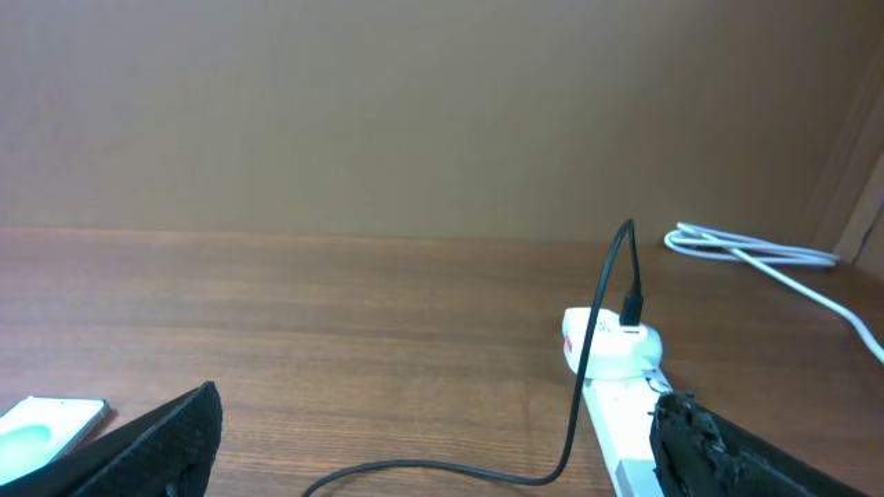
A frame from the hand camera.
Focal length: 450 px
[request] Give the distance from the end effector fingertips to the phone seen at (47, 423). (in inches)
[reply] Roughly 14.5 in.
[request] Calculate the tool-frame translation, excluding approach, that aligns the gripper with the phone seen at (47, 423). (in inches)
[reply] 11.0 in left, 6.9 in down.
